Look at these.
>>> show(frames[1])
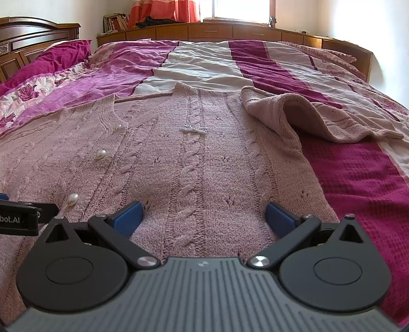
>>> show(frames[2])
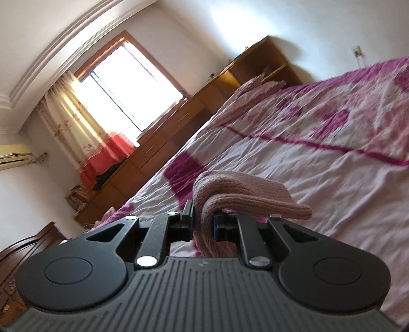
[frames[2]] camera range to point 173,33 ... 101.0 inches
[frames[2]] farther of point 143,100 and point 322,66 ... point 143,100
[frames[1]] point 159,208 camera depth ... 5.4 inches
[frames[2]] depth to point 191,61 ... 105.7 inches
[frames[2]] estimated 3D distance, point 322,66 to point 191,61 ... 76.9 inches
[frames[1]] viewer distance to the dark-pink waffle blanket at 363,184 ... 6.0 inches
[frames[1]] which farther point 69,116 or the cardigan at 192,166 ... point 69,116
